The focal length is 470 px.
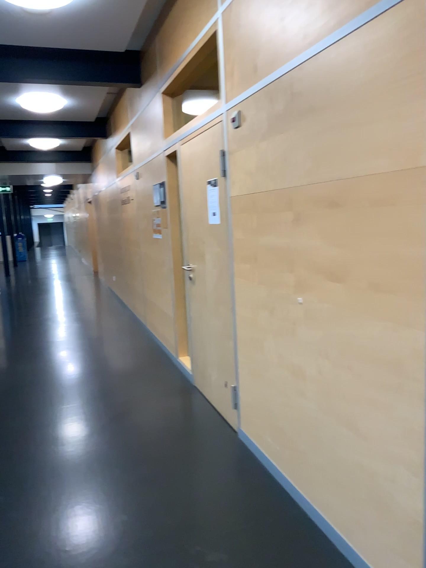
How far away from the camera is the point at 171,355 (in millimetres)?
4820

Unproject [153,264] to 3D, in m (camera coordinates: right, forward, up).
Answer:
(-0.62, 4.98, 0.14)

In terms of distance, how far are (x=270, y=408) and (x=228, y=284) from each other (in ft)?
2.72

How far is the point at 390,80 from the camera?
147 cm

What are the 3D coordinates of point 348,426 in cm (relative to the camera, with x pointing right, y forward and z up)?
(54, 186, -59)

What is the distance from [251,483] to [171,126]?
3.12 metres

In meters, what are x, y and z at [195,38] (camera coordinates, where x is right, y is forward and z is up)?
(-0.11, 3.13, 1.60)

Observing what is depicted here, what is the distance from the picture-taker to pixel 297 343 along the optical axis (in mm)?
2211

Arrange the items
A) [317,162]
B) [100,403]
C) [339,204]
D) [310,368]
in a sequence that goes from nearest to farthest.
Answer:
[339,204] < [317,162] < [310,368] < [100,403]

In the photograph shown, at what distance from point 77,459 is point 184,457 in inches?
25.7

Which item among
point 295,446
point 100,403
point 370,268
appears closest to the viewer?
point 370,268

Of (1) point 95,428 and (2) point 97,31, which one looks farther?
(2) point 97,31

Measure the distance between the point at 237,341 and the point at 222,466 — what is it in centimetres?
73

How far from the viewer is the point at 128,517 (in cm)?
230

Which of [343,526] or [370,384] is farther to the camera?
[343,526]

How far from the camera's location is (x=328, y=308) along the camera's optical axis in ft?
6.35

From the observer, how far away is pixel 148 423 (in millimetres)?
3330

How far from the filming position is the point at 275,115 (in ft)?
7.29

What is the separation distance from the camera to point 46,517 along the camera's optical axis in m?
2.33

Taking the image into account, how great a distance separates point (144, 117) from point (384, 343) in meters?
3.83

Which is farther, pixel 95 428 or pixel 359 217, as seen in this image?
pixel 95 428

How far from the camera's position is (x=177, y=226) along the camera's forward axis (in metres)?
4.07

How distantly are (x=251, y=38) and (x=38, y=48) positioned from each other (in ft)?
9.01
